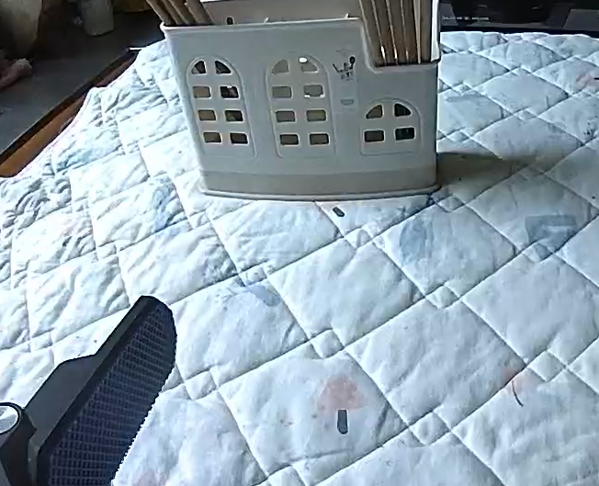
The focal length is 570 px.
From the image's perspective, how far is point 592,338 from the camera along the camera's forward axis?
0.292 metres

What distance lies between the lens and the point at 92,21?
904 millimetres

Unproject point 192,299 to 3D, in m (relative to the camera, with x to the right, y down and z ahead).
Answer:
(-0.070, 0.038, 0.367)

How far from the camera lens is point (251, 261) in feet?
1.279

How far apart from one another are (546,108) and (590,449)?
1.173ft

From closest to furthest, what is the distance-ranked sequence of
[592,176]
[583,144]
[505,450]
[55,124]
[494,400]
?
1. [505,450]
2. [494,400]
3. [592,176]
4. [583,144]
5. [55,124]

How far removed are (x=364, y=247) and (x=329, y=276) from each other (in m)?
0.037

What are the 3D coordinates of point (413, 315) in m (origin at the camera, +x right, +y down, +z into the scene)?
(0.067, 0.044, 0.331)

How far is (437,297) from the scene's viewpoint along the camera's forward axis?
1.119ft

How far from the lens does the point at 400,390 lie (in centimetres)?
29.3

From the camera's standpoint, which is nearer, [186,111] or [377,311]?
[377,311]

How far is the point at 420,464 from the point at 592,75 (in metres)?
0.470

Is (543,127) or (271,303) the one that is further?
(543,127)

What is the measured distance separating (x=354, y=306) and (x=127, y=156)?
29.6cm

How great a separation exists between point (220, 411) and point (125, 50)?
70.3cm

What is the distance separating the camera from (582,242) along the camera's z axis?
352mm

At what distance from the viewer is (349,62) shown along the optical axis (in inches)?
14.00

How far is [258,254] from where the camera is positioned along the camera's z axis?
0.392 m

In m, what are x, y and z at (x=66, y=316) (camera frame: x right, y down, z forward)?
(-0.162, 0.055, 0.369)

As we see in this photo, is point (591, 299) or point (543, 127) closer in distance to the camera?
point (591, 299)

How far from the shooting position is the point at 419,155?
1.325 feet

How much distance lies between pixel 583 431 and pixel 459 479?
2.66 inches

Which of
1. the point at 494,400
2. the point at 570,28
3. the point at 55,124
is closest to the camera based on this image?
the point at 494,400
